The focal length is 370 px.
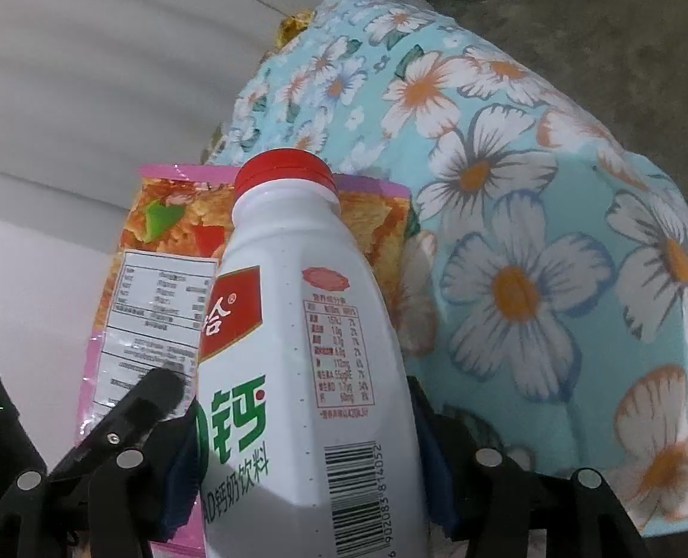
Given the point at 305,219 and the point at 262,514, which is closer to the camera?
the point at 262,514

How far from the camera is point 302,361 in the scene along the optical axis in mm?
78

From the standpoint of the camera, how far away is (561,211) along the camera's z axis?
0.367 feet

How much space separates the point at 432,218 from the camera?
158mm

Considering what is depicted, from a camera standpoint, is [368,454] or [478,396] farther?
[478,396]

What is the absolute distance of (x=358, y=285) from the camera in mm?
99

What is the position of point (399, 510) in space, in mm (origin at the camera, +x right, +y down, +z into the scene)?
(14, 51, 70)

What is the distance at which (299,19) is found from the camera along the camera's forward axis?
0.400 meters

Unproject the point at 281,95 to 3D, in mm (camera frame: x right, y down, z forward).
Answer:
(-63, -199, 357)

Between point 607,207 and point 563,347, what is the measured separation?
50 mm

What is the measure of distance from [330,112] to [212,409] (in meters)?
0.241

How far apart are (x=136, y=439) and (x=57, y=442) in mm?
1513

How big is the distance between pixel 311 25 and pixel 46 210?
120.6 centimetres

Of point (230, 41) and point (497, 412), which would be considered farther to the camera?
point (230, 41)

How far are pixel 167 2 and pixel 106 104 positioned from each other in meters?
0.396

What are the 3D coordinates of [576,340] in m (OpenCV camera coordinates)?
(0.074, 0.018, 0.097)

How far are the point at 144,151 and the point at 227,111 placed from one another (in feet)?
1.073

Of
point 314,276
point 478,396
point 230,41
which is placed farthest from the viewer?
point 230,41

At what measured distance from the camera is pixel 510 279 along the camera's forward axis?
0.398 feet

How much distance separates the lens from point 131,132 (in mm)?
1027

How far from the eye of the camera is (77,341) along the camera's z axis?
4.223ft

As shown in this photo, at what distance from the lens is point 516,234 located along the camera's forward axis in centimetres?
12.4

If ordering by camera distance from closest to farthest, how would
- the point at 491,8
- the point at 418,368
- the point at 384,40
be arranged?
1. the point at 418,368
2. the point at 384,40
3. the point at 491,8
